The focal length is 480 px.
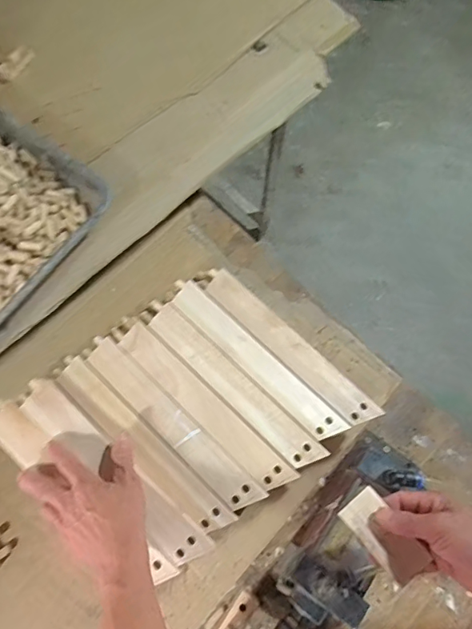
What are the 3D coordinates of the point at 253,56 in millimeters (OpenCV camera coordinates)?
(28, -422, 785)

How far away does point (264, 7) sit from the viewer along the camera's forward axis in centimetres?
81.1

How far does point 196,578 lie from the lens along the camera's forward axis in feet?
2.044

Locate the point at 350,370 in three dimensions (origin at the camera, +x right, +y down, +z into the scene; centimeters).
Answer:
(17.2, 8.4, 72.4)

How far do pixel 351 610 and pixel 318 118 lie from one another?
57.56 inches

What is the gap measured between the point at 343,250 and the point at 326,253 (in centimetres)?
5.1

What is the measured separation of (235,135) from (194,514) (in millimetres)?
550

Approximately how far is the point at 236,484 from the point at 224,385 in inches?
4.86

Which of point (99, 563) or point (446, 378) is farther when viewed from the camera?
point (446, 378)

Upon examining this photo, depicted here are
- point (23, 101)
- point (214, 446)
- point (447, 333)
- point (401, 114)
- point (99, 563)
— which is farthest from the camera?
point (401, 114)

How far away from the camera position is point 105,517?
500 mm

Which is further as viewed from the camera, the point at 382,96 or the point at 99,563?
the point at 382,96

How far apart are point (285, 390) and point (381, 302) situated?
0.932 metres

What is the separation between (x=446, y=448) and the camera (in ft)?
2.290

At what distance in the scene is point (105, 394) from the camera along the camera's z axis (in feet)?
2.029

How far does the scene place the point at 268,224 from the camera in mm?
1501

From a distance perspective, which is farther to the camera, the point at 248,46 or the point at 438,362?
the point at 438,362

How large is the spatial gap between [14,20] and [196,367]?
640 mm

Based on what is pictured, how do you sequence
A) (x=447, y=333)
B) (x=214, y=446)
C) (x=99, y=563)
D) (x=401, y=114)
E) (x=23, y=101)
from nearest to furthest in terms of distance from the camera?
(x=99, y=563) < (x=214, y=446) < (x=23, y=101) < (x=447, y=333) < (x=401, y=114)

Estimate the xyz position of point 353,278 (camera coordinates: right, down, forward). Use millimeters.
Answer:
(361, -112, 1477)

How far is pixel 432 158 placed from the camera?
1.555 m

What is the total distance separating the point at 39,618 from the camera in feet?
1.985

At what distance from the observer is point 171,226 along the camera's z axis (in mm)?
776
